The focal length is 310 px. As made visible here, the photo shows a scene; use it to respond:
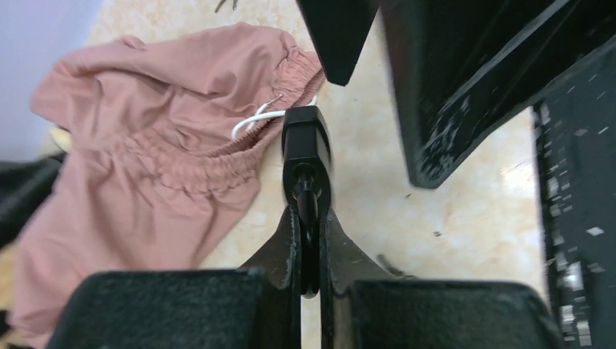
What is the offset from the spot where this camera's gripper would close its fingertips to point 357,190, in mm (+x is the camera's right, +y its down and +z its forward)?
(41, -4, 148)

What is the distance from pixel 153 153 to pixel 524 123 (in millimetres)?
370

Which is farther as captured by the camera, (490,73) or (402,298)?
(490,73)

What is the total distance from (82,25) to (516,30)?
78.7cm

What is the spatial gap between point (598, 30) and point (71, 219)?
385 mm

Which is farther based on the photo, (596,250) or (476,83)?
(596,250)

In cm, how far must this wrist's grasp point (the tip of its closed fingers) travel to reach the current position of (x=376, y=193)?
15.1

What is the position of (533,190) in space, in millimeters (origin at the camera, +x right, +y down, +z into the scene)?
(173, 13, 244)

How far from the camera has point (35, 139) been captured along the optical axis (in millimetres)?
544

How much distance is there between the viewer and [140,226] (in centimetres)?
32.4

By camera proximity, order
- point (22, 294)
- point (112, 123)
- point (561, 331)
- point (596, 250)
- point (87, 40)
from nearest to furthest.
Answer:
1. point (561, 331)
2. point (596, 250)
3. point (22, 294)
4. point (112, 123)
5. point (87, 40)

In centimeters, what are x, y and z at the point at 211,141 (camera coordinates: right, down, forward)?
(-11.8, -3.8, 36.3)

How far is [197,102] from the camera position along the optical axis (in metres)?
0.388

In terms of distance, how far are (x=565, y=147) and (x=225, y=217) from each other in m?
0.309

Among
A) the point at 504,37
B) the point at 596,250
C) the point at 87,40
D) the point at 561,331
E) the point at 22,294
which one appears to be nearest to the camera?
the point at 561,331

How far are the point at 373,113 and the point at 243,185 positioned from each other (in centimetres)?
15.0

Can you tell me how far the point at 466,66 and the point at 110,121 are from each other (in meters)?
0.422

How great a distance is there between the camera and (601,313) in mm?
206

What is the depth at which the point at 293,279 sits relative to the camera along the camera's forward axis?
0.233 ft

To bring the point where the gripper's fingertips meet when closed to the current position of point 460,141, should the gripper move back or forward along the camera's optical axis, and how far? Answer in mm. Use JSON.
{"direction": "back", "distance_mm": 52}

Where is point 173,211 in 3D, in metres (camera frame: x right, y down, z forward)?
(-0.143, 0.038, 0.320)

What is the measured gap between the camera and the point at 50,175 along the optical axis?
0.354m

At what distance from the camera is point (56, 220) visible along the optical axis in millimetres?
300

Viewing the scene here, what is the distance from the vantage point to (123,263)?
0.305m

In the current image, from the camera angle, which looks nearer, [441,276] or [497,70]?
[497,70]

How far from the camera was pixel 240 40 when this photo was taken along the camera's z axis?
1.143 ft

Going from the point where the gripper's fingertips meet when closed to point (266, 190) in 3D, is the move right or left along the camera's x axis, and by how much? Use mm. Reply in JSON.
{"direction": "left", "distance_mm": 50}
